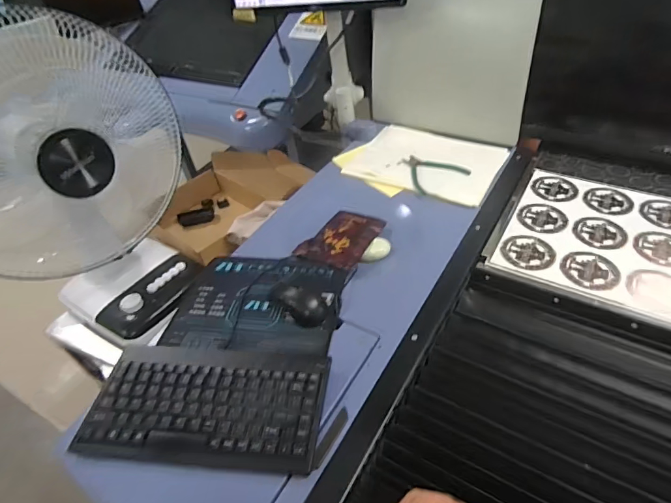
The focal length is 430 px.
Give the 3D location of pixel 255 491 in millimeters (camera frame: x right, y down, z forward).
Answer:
(-87, 266, 479)

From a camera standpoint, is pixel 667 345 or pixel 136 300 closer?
pixel 667 345

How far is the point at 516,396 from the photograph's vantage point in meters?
0.55

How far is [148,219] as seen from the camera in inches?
41.29

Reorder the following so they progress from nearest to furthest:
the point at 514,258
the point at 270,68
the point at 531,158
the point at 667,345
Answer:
1. the point at 667,345
2. the point at 514,258
3. the point at 531,158
4. the point at 270,68

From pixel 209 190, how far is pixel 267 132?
0.33m

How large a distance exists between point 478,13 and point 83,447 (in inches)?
41.31

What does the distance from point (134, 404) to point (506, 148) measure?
0.88 m

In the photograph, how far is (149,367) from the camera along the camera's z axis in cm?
59.7

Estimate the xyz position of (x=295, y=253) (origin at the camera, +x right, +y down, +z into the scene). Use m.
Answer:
(-0.071, 0.004, 0.778)

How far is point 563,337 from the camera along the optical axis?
60.6cm

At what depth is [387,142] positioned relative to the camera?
39.79 inches

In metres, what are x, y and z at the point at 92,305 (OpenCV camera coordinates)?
(-0.578, 0.131, 1.072)

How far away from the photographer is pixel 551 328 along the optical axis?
0.62 m

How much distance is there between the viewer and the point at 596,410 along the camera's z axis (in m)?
0.53

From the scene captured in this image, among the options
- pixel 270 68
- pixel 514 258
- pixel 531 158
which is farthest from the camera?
pixel 270 68

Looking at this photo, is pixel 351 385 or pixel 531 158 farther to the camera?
pixel 531 158

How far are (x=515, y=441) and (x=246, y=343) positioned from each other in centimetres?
38.8

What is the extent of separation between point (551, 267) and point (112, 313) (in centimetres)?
95.8

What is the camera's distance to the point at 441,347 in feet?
1.97

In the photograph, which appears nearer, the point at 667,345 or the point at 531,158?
the point at 667,345

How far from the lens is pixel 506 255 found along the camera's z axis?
27.89 inches

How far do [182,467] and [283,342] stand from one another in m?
0.20
